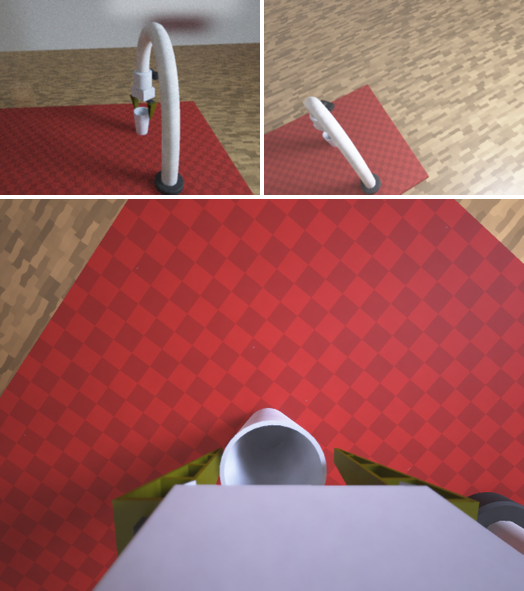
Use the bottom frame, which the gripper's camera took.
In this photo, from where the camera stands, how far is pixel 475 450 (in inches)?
9.33

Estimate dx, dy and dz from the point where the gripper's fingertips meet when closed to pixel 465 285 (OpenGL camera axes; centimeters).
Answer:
(20.3, 15.9, -6.7)

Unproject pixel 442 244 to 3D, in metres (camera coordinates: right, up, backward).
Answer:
(0.186, 0.156, -0.212)

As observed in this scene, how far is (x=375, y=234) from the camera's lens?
0.21m

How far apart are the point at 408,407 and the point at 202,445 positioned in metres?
0.24

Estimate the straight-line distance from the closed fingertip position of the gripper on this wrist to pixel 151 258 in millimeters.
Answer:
233

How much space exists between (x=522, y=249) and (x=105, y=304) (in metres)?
1.53

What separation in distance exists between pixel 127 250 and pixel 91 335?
9.7cm

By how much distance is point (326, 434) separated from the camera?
23.5 cm

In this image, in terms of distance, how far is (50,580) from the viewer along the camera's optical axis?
254mm

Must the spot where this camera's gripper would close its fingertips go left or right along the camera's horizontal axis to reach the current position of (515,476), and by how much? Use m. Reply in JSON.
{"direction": "right", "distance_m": 0.284}

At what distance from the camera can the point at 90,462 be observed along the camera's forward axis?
0.779ft

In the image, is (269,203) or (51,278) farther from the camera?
(51,278)

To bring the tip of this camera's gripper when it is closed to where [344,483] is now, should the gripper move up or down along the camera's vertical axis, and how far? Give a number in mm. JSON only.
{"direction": "down", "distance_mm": 60}

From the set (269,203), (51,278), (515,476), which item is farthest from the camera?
(51,278)

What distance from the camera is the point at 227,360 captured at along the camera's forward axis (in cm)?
22.5

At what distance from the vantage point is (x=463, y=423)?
0.766ft

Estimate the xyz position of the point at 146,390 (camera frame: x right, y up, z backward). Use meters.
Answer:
(-0.128, 0.005, -0.228)

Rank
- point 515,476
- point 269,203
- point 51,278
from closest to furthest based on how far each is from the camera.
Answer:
point 269,203, point 515,476, point 51,278

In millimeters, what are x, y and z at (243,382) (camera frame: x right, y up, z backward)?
(-20, 13, -228)

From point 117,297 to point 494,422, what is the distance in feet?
1.43

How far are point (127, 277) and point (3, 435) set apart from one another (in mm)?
228

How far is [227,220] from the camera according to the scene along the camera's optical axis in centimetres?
21.0

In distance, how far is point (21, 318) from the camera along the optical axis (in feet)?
2.98

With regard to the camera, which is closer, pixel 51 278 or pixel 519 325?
pixel 519 325

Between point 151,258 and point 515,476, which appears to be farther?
point 515,476

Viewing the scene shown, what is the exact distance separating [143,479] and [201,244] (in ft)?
0.87
